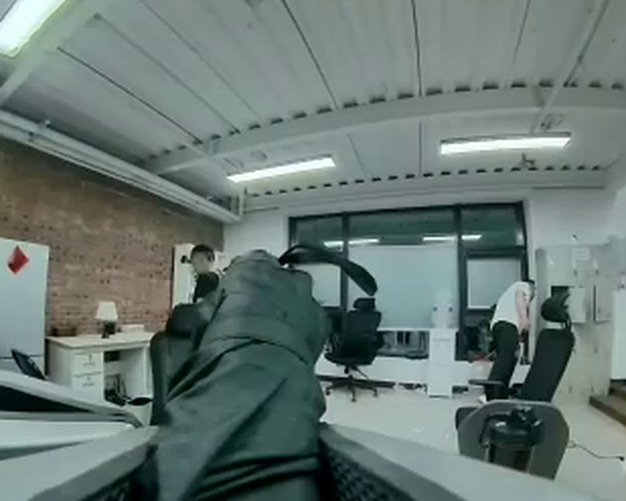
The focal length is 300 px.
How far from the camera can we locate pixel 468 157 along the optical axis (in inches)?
146.35

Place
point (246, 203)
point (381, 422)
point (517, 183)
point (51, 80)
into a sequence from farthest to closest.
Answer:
point (246, 203) → point (517, 183) → point (381, 422) → point (51, 80)

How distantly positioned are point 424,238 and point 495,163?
143.0 cm

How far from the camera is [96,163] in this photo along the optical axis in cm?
264.4

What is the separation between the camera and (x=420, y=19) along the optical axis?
1783 millimetres

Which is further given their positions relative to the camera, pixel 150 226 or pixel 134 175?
pixel 150 226

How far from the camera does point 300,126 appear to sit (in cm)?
290.6

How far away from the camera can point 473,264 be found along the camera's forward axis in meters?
4.331

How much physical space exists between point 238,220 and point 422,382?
12.287ft

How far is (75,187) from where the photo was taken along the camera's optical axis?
263.6 cm

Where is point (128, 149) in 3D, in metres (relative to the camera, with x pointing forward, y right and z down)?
(3.195, -2.174, -1.279)

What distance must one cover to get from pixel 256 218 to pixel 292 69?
3113 mm

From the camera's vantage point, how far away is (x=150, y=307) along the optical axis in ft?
11.716

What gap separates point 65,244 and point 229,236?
2.930m

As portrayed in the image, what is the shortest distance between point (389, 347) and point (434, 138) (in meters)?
2.896

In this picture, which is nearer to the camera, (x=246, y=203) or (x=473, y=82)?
(x=473, y=82)

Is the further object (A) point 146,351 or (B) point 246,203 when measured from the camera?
(B) point 246,203

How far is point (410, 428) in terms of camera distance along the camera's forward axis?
268.7 cm

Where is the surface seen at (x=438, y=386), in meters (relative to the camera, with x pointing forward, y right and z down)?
(3.722, 1.682, 1.719)

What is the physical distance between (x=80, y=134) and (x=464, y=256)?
17.169 ft

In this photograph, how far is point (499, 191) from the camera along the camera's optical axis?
4.118 metres

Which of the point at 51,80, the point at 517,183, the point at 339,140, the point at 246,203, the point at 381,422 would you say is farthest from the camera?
the point at 246,203

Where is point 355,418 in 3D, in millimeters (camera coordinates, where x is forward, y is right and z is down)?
(2941, 491, 1730)
